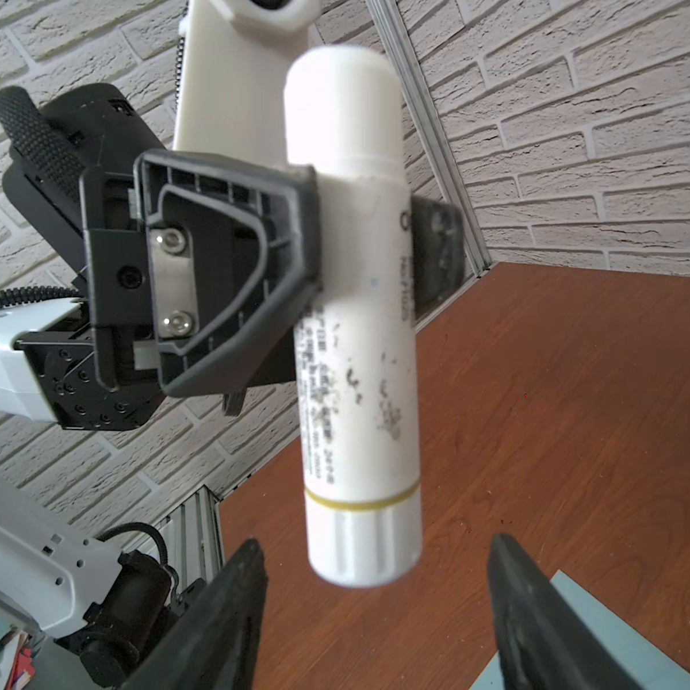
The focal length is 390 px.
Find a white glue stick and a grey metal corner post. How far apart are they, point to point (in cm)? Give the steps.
White glue stick: at (342, 96), depth ≈ 6.4 cm
Grey metal corner post: at (476, 245), depth ≈ 87.8 cm
Offset across the image ≈ 28.3 cm
Depth offset = 87.8 − 6.4 = 81.4 cm
Straight-line distance = √(offset across the image² + depth offset²) = √(28.3² + 81.4²) = 86.2 cm
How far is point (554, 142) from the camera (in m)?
0.60
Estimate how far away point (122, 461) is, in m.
0.66
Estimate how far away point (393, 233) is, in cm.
7.0
